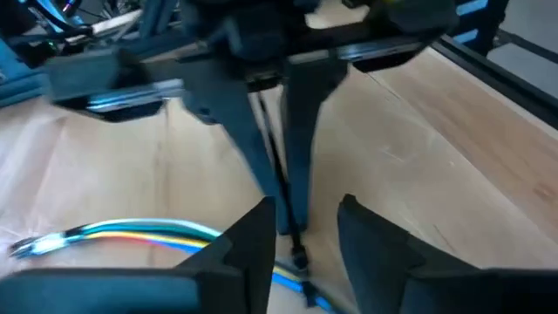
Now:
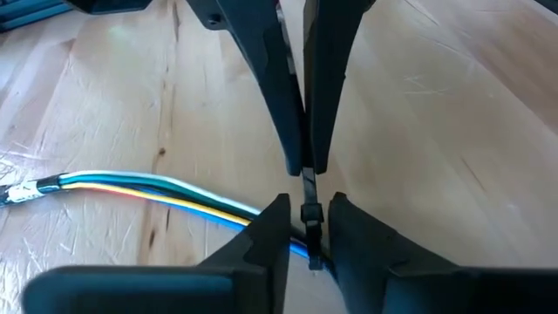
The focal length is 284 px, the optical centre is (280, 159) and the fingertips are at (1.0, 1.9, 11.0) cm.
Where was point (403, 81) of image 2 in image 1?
[376, 152]
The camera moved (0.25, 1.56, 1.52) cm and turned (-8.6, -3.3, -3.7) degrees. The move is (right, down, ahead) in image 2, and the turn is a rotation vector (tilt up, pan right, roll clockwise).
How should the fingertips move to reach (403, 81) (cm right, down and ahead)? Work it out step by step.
Match in image 1: (376, 152)
Lens distortion: small
Without the rotation = (376, 152) rotated by (8.6, 3.3, 3.7) degrees = (398, 115)
Shift in y = 115 - 81 = 34 px
Pixels from centre = 115 - 159 = -44 px
Depth = (focal length · move down - pixels from centre · move ahead) / shift = (284 · 1.56 - (-44) · 1.52) / 34 = (443.04 - (-66.88)) / 34 = 509.92 / 34 = 15.0 cm
Right of the camera = (x - centre x) · depth / focal length = (403 - 280) · 15.0 / 284 = 6.5 cm
Down from the camera = (y - centre y) · depth / focal length = (81 - 159) · 15.0 / 284 = -4.1 cm
From the fingertips = (right, down, depth) - fingertips = (6.5, -4.1, 15.0) - (1.0, 1.9, 11.0) = (5.5, -6.0, 4.0) cm
Between the fingers? no
